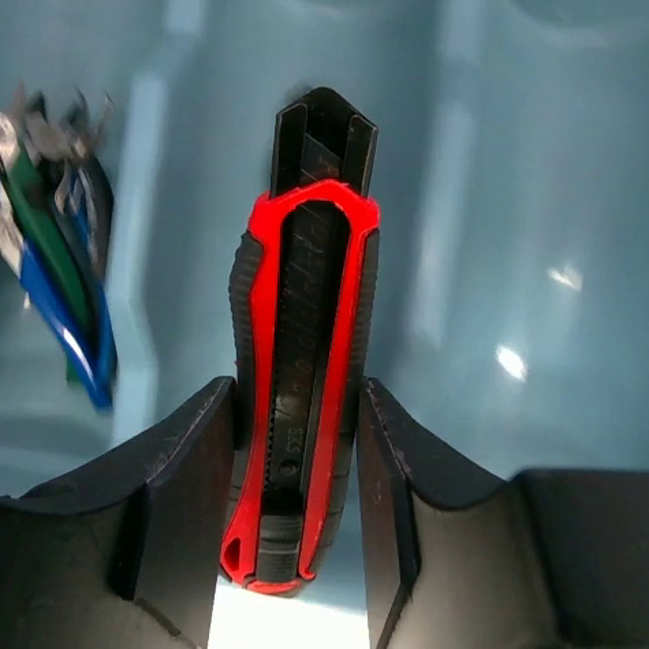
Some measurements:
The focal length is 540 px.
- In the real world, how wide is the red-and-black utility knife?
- Approx. 3.3 centimeters.
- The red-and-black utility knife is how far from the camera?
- Approx. 12.7 centimeters.
